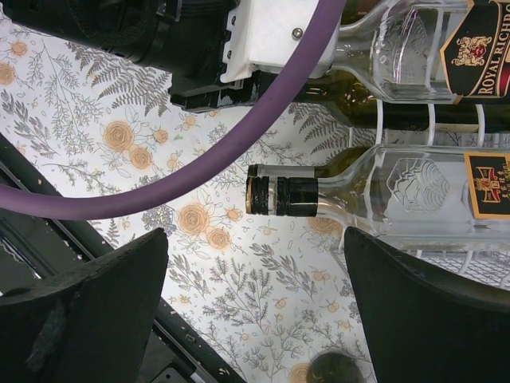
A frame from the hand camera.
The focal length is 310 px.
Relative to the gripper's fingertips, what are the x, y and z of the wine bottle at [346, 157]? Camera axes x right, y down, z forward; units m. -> (0.091, -0.057, 0.165)
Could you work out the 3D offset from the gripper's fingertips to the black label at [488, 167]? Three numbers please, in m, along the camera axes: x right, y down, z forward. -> (0.150, -0.037, 0.049)
